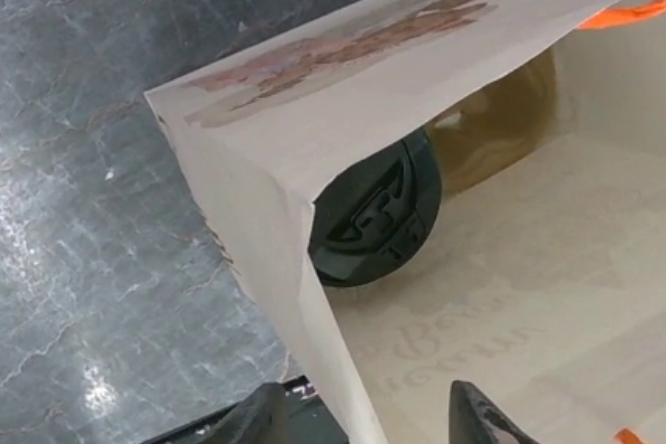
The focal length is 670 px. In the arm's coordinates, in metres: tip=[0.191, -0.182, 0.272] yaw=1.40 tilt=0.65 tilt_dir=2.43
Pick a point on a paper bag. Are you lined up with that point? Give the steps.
Paper bag: pixel (631, 204)
Where the gripper would land if lowered straight down: (196, 201)
Offset right in the image ≈ 0.168 m
Offset up in the image ≈ 0.013 m
Image right, in the arm's axes = (cos(yaw), sin(yaw)) = (cos(1.40), sin(1.40)) = (0.170, 0.985)
Image up, in the arm's axes = (-sin(yaw), cos(yaw)) = (-0.985, 0.170)
Move = offset right × image right + offset up × image up = 0.168 × (0.170, 0.985) + 0.013 × (-0.985, 0.170) = (0.016, 0.168) m
Goal = tip + move = (0.191, -0.182) + (0.016, 0.168) = (0.207, -0.014) m
Distance to move = √(0.016² + 0.168²) = 0.169 m
Lined up (within 0.02 m)? 0.169 ≥ 0.02, so no
